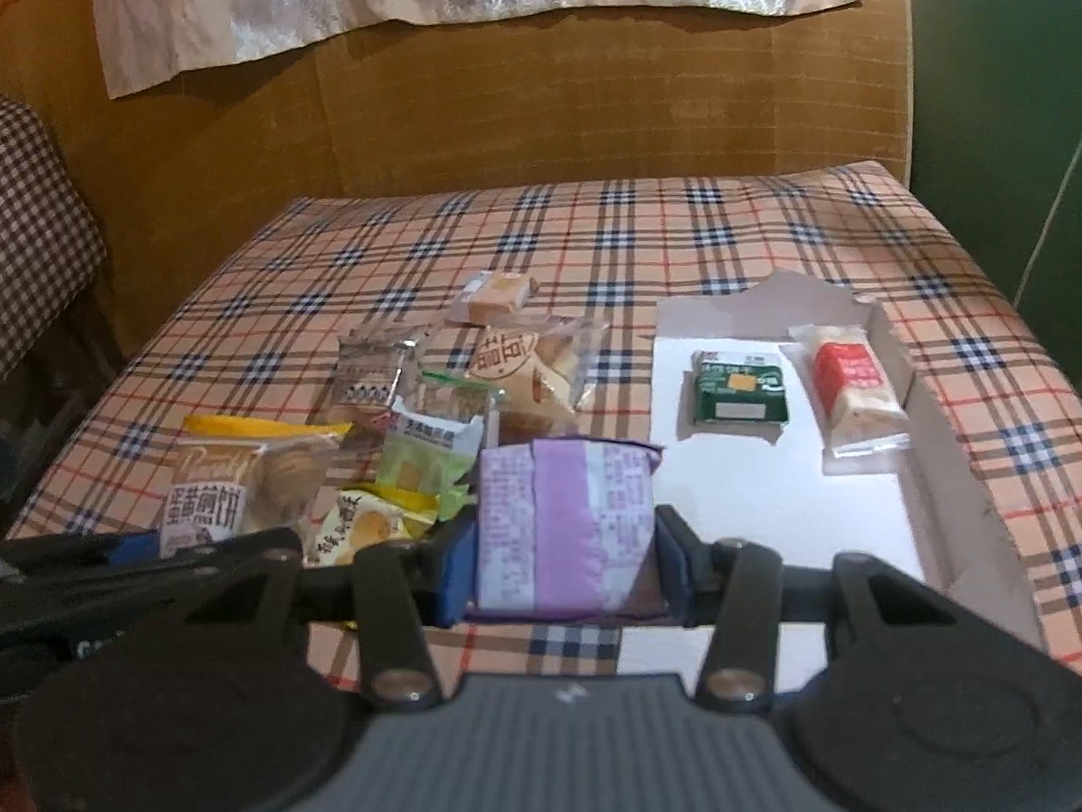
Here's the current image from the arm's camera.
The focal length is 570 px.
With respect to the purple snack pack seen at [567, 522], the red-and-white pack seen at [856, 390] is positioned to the right in the frame.
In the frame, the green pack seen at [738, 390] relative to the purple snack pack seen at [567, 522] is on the right.
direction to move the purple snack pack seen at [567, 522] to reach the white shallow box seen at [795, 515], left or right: right
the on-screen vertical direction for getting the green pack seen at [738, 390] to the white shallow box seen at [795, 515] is down
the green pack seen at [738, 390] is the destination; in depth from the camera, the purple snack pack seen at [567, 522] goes farther
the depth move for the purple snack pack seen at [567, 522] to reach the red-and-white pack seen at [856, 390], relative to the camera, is farther
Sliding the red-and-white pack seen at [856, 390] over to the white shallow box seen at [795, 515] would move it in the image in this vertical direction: down.
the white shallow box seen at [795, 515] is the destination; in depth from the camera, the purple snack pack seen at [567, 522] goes farther
